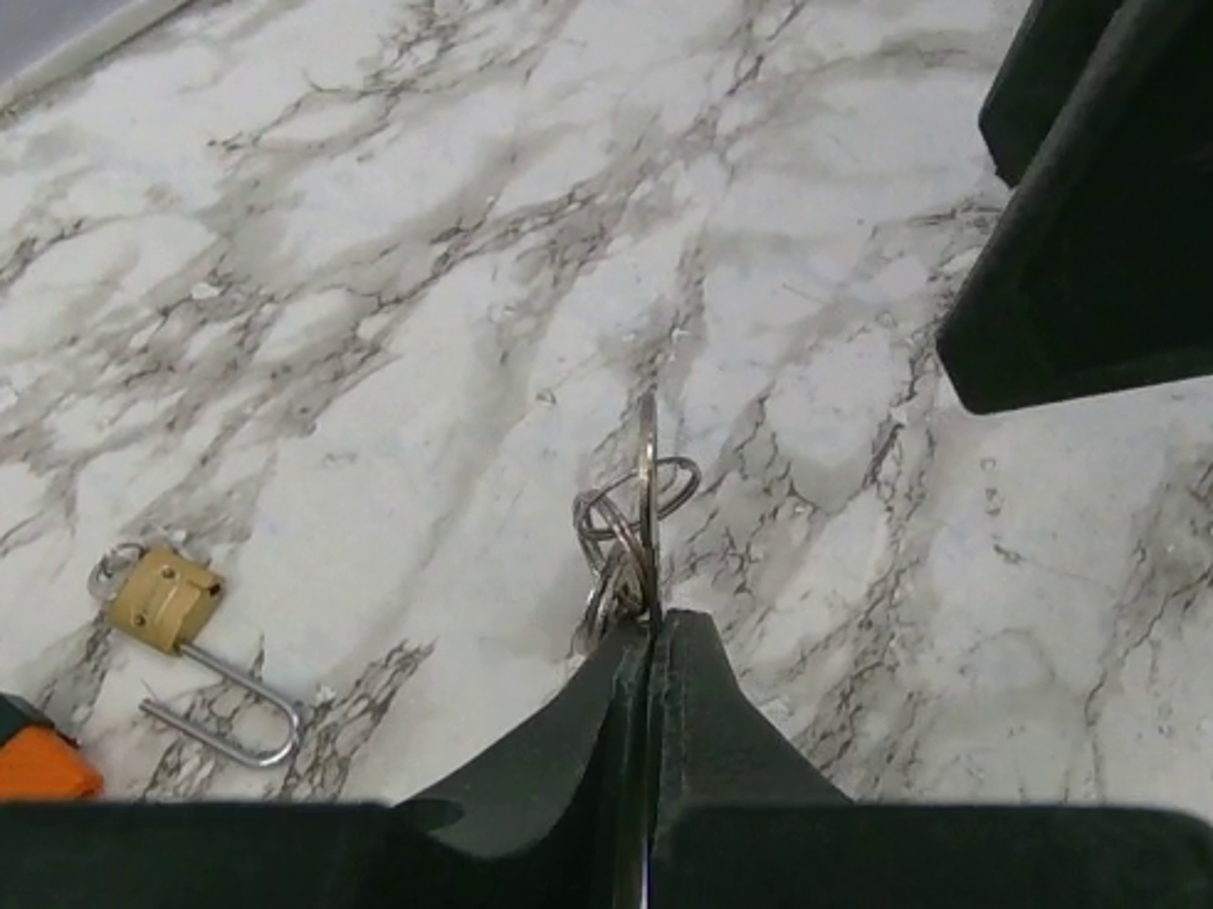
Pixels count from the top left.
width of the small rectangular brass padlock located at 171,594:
29 millimeters
